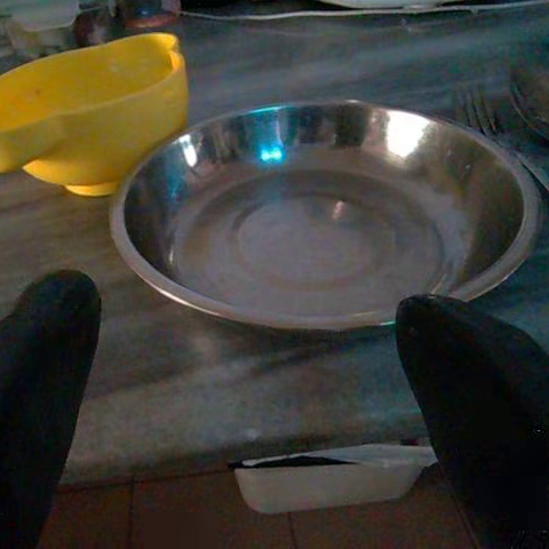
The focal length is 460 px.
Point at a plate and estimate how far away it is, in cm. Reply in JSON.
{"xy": [319, 217], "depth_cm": 21.2}
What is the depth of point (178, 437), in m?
0.138
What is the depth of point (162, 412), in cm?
14.4
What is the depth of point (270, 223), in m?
0.214
